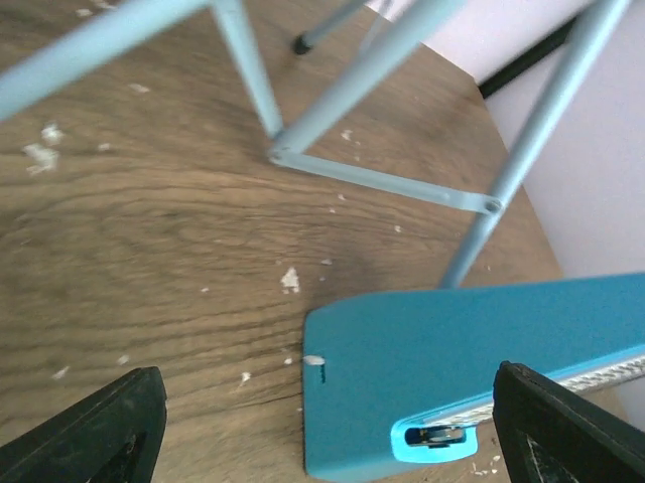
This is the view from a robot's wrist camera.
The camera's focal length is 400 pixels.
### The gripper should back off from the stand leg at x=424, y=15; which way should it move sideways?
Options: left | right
left

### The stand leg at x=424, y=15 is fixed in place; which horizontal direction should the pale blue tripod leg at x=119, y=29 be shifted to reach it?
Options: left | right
right

